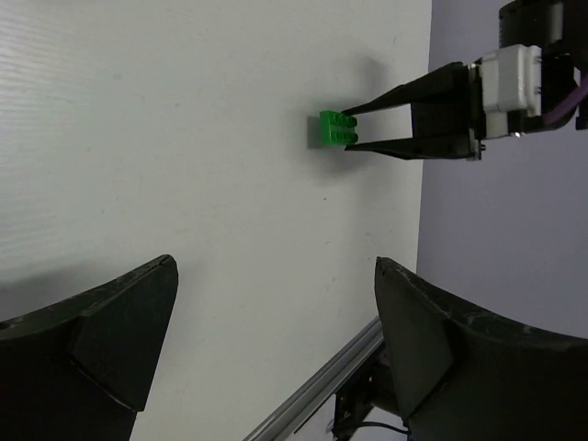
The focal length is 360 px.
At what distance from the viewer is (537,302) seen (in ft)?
2.140

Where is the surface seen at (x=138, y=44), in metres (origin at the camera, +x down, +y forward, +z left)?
(-0.103, 0.205, 0.086)

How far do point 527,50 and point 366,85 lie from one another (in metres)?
0.224

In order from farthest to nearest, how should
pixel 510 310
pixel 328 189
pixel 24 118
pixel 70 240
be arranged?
pixel 510 310, pixel 328 189, pixel 70 240, pixel 24 118

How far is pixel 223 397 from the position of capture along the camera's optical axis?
30.3 cm

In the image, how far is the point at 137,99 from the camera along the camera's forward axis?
8.25 inches

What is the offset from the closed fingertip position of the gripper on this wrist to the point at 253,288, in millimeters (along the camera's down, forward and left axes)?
(39, 166, 24)

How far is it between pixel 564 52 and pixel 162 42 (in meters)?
0.332

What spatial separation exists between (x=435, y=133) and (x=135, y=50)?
0.269 metres

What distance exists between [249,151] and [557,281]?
629 mm

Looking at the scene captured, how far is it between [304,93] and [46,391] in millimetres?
321

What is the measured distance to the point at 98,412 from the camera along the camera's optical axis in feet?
0.291

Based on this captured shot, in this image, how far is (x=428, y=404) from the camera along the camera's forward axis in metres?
0.091

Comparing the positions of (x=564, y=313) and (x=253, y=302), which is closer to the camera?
(x=253, y=302)

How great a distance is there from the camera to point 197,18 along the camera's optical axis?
0.235 m

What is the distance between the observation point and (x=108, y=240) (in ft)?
0.675

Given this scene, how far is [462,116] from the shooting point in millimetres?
304

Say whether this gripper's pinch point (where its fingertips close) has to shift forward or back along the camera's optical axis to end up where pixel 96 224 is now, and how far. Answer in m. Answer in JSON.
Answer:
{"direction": "forward", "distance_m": 0.049}

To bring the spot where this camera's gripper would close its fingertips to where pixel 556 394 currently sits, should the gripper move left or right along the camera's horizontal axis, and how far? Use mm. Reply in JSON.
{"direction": "right", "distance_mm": 45}

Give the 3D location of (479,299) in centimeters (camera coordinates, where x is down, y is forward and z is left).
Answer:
(15.0, 70.8, -38.0)

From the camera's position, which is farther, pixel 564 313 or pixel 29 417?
pixel 564 313

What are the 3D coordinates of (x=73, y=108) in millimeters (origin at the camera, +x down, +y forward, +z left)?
(-59, 182, 109)

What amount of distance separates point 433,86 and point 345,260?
0.749ft

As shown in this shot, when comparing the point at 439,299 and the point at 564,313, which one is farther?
the point at 564,313

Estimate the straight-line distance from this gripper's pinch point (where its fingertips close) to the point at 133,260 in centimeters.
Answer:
11.4

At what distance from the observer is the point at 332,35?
1.207ft

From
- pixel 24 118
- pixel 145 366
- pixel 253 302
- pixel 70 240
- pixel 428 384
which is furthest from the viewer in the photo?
pixel 253 302
